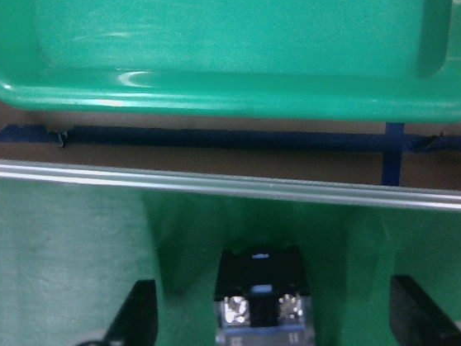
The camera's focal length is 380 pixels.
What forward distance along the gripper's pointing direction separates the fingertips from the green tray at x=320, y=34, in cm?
About 4.7 centimeters.
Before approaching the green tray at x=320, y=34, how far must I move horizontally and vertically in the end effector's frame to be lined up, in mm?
Shift 28 millimeters right and 111 millimeters up.
